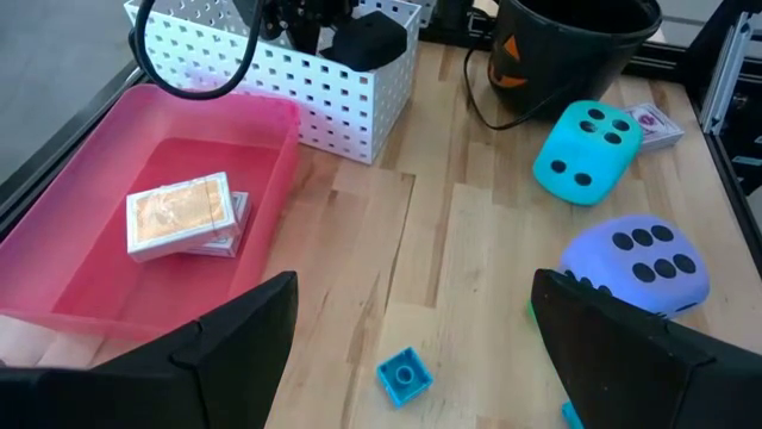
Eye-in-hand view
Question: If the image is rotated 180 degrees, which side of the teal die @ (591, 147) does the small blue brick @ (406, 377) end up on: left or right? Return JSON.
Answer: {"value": "right"}

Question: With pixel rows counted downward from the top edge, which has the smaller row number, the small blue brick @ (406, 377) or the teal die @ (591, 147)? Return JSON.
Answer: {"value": "the teal die"}

